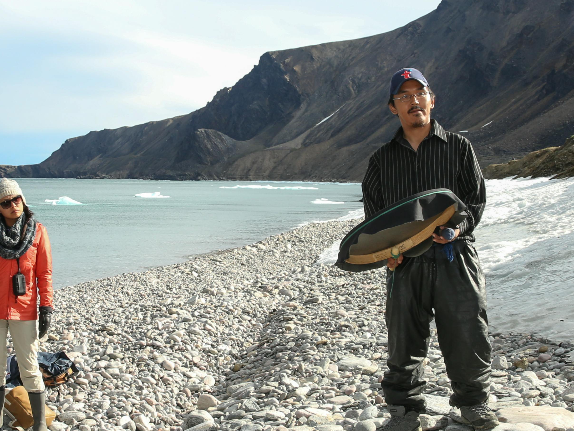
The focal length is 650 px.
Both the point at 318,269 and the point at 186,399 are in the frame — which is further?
the point at 318,269

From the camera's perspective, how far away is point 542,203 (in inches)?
741

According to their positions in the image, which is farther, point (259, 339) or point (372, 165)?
point (259, 339)

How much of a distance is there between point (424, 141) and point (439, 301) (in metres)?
1.03

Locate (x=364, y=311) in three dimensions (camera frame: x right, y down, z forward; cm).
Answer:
(122, 153, 1050)

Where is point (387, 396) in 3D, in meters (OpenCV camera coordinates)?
(0.66, 1.19, 4.36)

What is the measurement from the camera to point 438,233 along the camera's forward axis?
402 centimetres

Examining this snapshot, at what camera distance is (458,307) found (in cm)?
410

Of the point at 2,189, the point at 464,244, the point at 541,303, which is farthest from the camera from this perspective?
the point at 541,303

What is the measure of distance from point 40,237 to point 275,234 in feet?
88.4

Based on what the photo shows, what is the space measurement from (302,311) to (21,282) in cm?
633

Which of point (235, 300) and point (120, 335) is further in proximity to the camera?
point (235, 300)

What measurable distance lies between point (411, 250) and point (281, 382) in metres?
3.13

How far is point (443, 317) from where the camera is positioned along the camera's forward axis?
4.15 metres

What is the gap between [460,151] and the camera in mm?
4305

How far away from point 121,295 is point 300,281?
417cm

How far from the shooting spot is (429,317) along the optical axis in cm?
425

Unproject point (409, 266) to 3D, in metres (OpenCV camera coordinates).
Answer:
(0.77, 0.32, 4.17)

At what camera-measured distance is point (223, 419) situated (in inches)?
226

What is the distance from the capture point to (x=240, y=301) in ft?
42.4

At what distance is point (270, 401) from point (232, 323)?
15.7ft

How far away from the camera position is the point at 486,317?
435 cm

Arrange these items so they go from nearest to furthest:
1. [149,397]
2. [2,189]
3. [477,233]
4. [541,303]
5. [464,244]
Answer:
[464,244] → [2,189] → [149,397] → [541,303] → [477,233]
